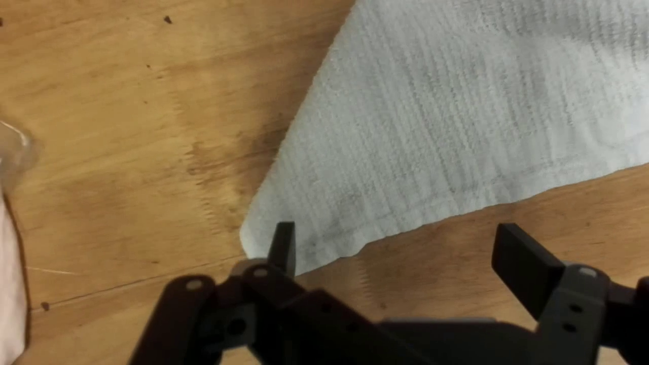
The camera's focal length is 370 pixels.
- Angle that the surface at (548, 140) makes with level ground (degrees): 2
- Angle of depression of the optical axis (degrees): 79
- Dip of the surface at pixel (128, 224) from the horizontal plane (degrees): 0
